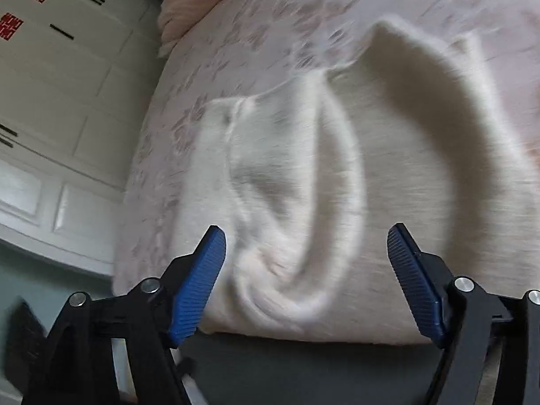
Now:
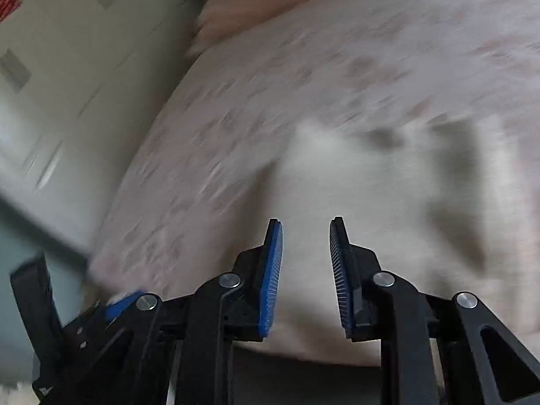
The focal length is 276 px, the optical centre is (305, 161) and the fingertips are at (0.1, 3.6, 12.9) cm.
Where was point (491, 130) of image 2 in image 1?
[459, 32]
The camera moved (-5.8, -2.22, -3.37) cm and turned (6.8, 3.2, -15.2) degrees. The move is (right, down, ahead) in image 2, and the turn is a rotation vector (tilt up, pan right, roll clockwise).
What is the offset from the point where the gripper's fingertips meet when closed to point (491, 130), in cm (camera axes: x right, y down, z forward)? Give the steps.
In image 1: (459, 32)
Lens distortion: too large to triangulate
Depth by eye ≈ 26.7 cm
Right of the camera ≈ 21.6 cm
Down from the camera ≈ -3.5 cm
Offset = (right, down, depth) − fingertips = (21.6, -3.5, 26.7) − (0.1, 3.6, 12.9) = (21.5, -7.1, 13.8) cm
Between the fingers? no
